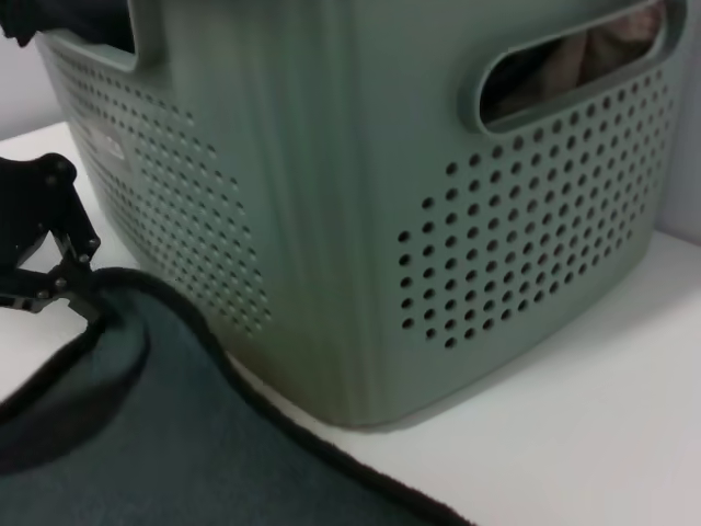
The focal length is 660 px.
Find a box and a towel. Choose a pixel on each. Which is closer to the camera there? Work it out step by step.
Box: at (363, 196), depth ≈ 22.3 cm
Towel: at (141, 437), depth ≈ 29.5 cm
Compare the depths: 22.3 < 29.5
Closer to the camera: box
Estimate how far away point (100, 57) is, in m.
0.28
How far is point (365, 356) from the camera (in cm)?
27.0
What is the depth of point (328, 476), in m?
0.27
